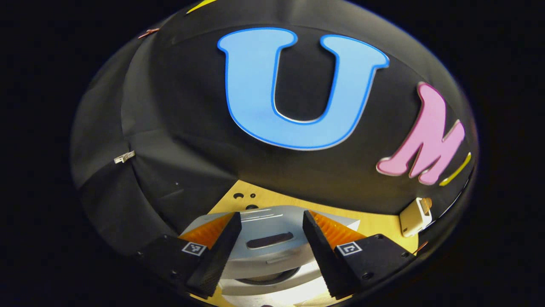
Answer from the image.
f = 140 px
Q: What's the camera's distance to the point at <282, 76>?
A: 0.215 meters
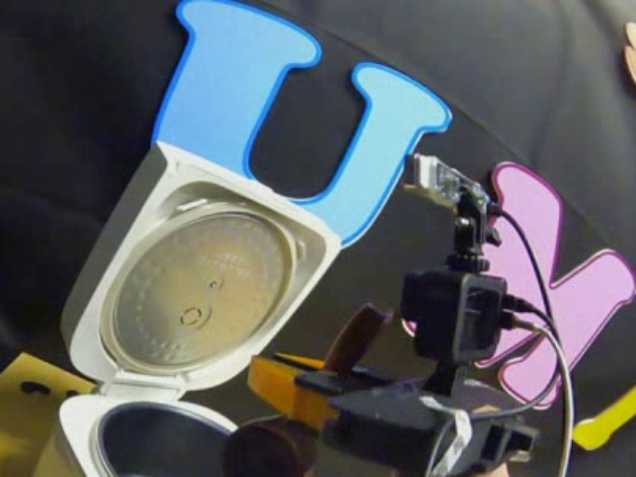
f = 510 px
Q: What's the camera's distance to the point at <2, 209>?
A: 0.530 meters
